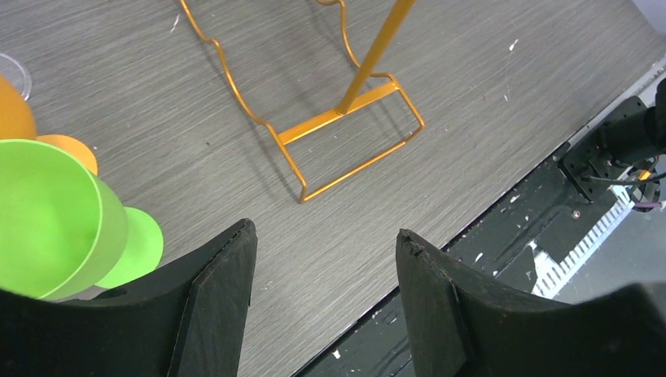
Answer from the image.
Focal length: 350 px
(1) is the spot at pixel x=50, y=259 nearer to camera compared to the spot at pixel x=354, y=308
(yes/no)
Solution: Yes
(2) is the spot at pixel x=357, y=210 nearer to camera compared to the spot at pixel x=506, y=50
(yes/no)
Solution: Yes
(3) is the spot at pixel x=606, y=105 nearer to camera compared to the spot at pixel x=134, y=207
(yes/no)
Solution: No
(4) i need the depth for the spot at pixel x=466, y=296
Solution: 2.9 inches
(5) How much distance lies between the spot at pixel x=506, y=50 and the spot at pixel x=357, y=210, point to point?
Solution: 13.0 inches
(6) Let me check the distance from the spot at pixel x=466, y=296 to the spot at pixel x=134, y=207.
Solution: 13.4 inches
